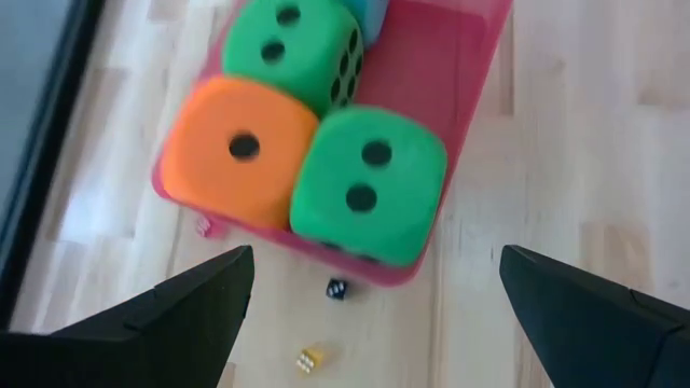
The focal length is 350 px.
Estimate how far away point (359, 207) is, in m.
0.187
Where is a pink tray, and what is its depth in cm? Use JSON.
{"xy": [473, 65], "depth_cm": 28.6}
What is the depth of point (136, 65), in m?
0.338
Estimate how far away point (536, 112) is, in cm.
27.0
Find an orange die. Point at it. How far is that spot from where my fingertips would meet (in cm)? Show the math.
Where the fingertips would meet: pixel (380, 258), depth ≈ 11.0 cm
Orange die: pixel (243, 151), depth ≈ 20.2 cm
Ahead = object depth - fingertip depth = 20.2 - 11.0 = 9.2 cm
Right of the fingertips ≈ -7.1 cm
Down from the fingertips ≈ -4.6 cm
Distance = √(ahead² + right² + down²) = √(9.2² + (-7.1)² + (-4.6)²) = 12.5 cm
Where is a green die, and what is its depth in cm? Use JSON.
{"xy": [367, 184], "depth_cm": 19.0}
